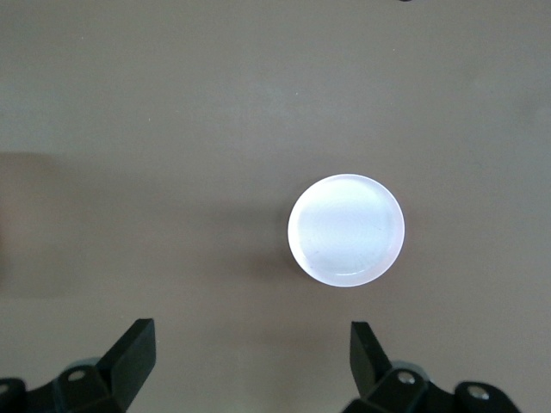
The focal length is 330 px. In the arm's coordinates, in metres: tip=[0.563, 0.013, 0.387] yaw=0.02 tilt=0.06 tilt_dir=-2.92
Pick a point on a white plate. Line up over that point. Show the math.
White plate: pixel (346, 231)
Spot straight below the gripper: (282, 213)
Offset right in the image ~ 0.104 m
Offset up in the image ~ -0.029 m
Image right, in the arm's axes = (cos(yaw), sin(yaw)) = (cos(0.02), sin(0.02)) = (1.000, 0.020)
Image up, in the arm's axes = (-sin(yaw), cos(yaw)) = (-0.020, 1.000)
Move = offset right * image right + offset up * image up = 0.104 * (1.000, 0.020) + (-0.029) * (-0.020, 1.000) = (0.105, -0.027) m
Goal = tip + move = (0.563, 0.013) + (0.105, -0.027) = (0.668, -0.014) m
Distance to move = sqrt(0.105**2 + (-0.027)**2) = 0.108 m
Lined up to begin with (within 0.02 m)? 0.108 >= 0.02, so no
